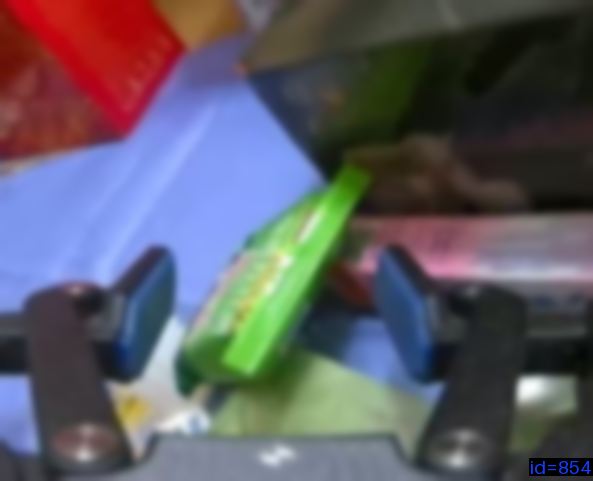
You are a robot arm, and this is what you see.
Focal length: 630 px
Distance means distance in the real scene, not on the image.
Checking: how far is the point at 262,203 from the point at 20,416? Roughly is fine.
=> 147 mm.
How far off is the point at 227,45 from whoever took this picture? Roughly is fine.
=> 440 mm.
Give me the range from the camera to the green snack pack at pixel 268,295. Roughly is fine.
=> 159 mm.
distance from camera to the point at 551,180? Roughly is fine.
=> 162 mm.
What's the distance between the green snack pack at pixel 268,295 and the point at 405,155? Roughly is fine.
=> 60 mm.
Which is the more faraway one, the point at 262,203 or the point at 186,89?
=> The point at 186,89.
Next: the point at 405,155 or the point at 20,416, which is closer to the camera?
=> The point at 405,155.
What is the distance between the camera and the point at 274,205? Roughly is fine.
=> 281 mm.
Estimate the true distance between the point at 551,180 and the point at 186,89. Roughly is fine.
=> 313 mm.
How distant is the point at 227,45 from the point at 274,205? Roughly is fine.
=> 205 mm.
